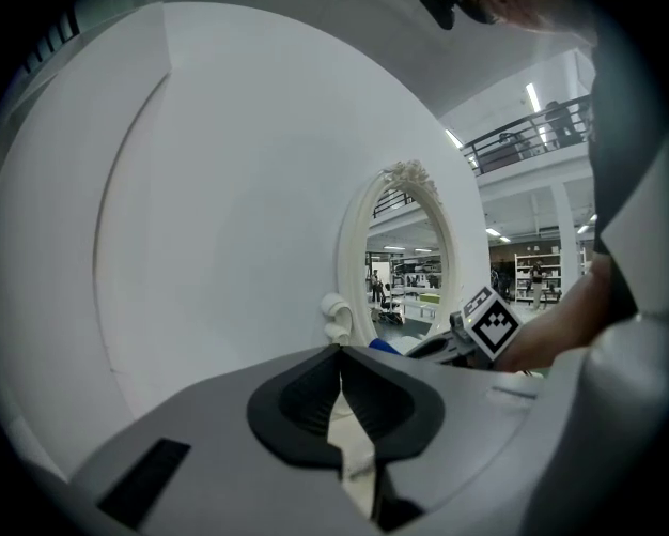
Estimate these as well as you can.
1. For the log: distance between the spot at (x=347, y=218) and the spot at (x=202, y=150), in centimeters?
Straight-line distance, the spot at (x=347, y=218) to the spot at (x=202, y=150): 38.2 cm.
2. I'd like the distance from the camera to the spot at (x=274, y=262). I need it in centimeters.
Along the camera's viewing axis, the spot at (x=274, y=262) is 32.6 cm out.
3. Which one is more distant from the lens: the spot at (x=267, y=302) or the spot at (x=347, y=218)?
When the spot at (x=267, y=302) and the spot at (x=347, y=218) are compared by camera distance, the farther is the spot at (x=347, y=218).
4. How far away from the viewer does the spot at (x=424, y=183) sit, in centimeters?
The camera is separated from the spot at (x=424, y=183) by 48.7 cm.
